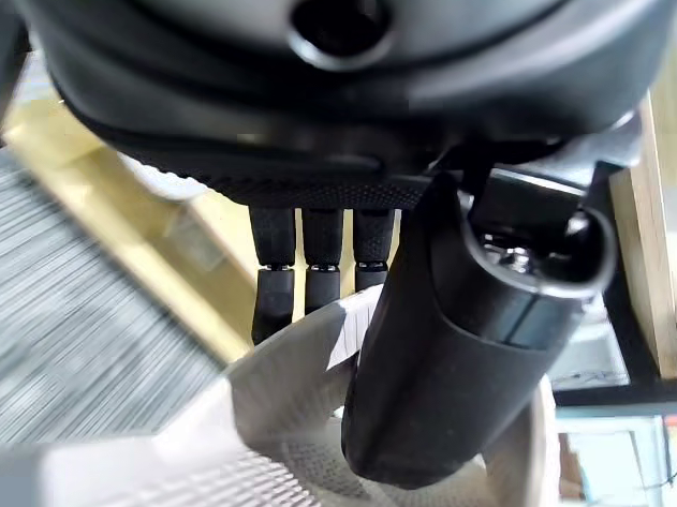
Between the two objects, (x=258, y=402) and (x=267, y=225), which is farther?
(x=267, y=225)

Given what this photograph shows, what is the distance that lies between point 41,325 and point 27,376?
2.53 inches

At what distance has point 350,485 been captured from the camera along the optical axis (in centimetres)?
8.2

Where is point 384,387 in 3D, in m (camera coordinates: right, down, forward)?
(0.010, 0.028, 0.067)

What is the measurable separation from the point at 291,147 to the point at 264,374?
65mm

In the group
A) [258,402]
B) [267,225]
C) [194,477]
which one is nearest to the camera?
[194,477]

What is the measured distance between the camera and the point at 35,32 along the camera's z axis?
0.05 metres

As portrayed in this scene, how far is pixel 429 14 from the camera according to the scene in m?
0.04

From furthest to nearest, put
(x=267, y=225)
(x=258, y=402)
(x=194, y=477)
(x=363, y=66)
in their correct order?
1. (x=267, y=225)
2. (x=258, y=402)
3. (x=194, y=477)
4. (x=363, y=66)

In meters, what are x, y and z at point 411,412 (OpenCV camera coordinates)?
(0.015, 0.033, 0.065)

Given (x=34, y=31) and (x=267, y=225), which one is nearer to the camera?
(x=34, y=31)

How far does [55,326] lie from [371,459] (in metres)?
0.54

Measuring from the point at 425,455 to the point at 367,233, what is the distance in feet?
0.30

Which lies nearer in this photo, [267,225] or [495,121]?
[495,121]

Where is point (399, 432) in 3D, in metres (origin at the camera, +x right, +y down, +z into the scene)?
(0.013, 0.039, 0.069)

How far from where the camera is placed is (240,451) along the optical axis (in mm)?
79

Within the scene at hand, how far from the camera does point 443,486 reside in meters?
0.08

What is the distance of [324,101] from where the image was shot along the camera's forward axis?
47mm

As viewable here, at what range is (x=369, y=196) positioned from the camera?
81mm

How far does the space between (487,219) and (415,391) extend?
0.115 feet

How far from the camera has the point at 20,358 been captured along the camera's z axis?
0.41m

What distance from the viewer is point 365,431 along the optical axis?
0.07 metres

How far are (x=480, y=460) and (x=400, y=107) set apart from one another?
0.300 feet
